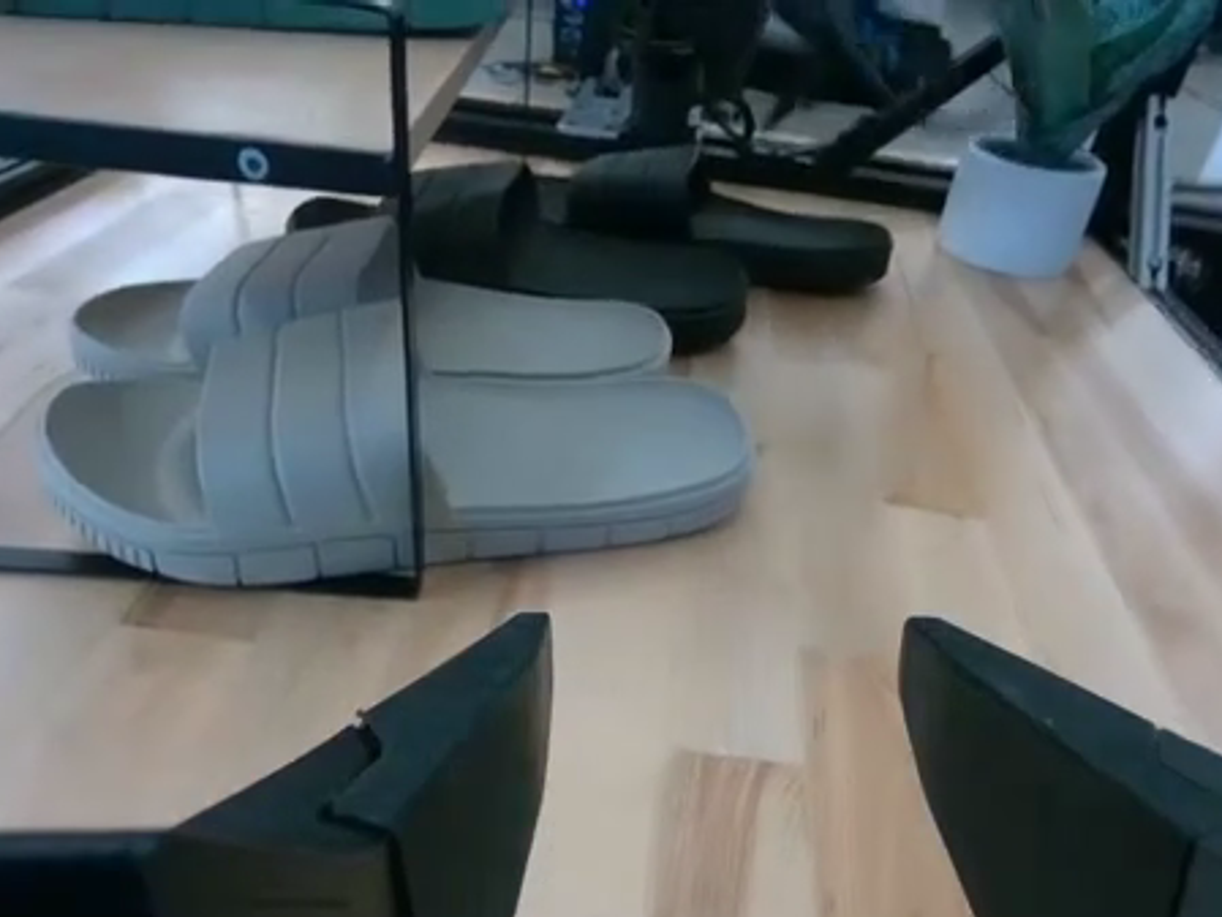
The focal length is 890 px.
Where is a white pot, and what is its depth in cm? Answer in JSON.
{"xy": [1019, 205], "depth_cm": 57.0}
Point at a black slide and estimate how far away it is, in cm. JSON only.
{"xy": [488, 243], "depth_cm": 44.5}
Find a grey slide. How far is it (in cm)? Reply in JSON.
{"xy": [227, 466], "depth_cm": 28.8}
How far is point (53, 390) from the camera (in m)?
0.359
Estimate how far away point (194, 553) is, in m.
0.279
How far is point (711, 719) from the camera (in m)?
0.251
